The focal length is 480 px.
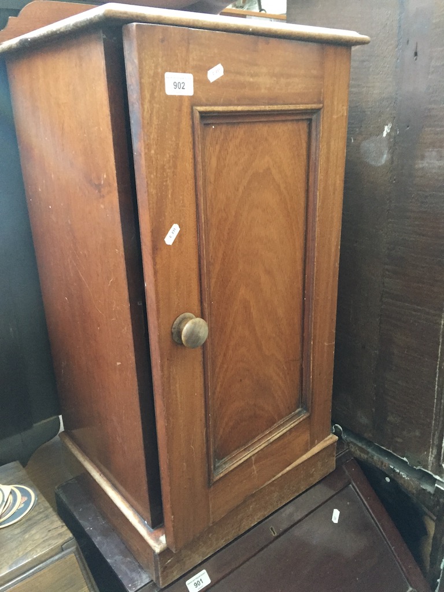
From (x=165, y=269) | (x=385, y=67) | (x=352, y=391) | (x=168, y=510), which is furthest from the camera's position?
(x=352, y=391)

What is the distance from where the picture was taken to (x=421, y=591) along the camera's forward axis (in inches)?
42.1

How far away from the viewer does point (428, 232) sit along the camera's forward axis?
3.19 ft

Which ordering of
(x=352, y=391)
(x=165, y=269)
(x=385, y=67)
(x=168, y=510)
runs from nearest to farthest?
1. (x=165, y=269)
2. (x=168, y=510)
3. (x=385, y=67)
4. (x=352, y=391)

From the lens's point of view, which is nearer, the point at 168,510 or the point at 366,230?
the point at 168,510

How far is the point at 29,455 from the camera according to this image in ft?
3.90

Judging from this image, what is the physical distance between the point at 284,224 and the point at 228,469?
1.50 ft

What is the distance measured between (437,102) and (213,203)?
503mm

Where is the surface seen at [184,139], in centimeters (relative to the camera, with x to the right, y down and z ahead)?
(-5, -21, 65)

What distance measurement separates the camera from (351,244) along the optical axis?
3.71 ft

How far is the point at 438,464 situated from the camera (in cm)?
111

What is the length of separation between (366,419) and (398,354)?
0.22 meters

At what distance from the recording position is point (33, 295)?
1093 millimetres

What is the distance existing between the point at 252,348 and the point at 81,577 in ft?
1.67

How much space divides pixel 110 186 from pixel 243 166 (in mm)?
214

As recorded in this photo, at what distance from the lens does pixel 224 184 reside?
0.74m

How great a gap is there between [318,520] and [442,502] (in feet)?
0.97

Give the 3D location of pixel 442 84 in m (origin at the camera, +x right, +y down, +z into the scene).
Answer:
(0.41, -0.39, 0.89)

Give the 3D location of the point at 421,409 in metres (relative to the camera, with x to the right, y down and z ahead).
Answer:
(0.45, 0.26, 1.09)

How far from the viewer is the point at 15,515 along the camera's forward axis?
35.6 inches

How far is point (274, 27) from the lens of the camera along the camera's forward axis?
0.71 meters

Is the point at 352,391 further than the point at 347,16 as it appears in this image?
Yes

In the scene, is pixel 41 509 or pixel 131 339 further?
pixel 41 509
